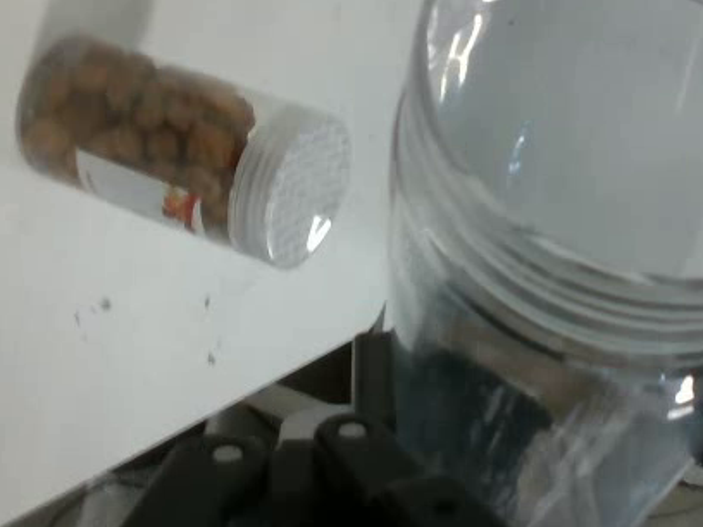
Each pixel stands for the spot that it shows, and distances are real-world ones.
need distance pixel (328, 188) to pixel (238, 216) 0.047 meters.
Give me the range from the camera to pixel (49, 300). 0.487 meters.
I want to know how far pixel (143, 100) is from the camera. 0.410 meters.
What depth does the camera see pixel (360, 224) at? 0.793 meters.
what depth is pixel (238, 216) at 0.392 meters.
Depth to pixel (87, 324), please. 0.520 meters.
